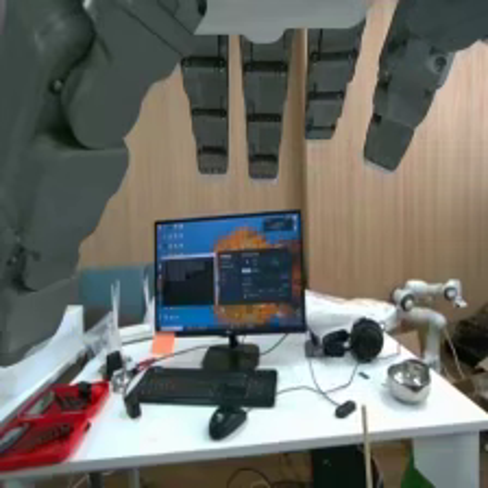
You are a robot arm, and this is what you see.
between the monitor and the metal bowl near (408, 382), the smaller one irl is the metal bowl.
The side of the image the keyboard near (157, 384) must move toward to reach the monitor is the right.
compared to the metal bowl near (408, 382), the monitor is more to the left in this shot.
The vertical direction in the picture that takes the metal bowl near (408, 382) to the monitor is up.
The monitor is the target; the vertical direction the keyboard near (157, 384) needs to travel in the image is up.
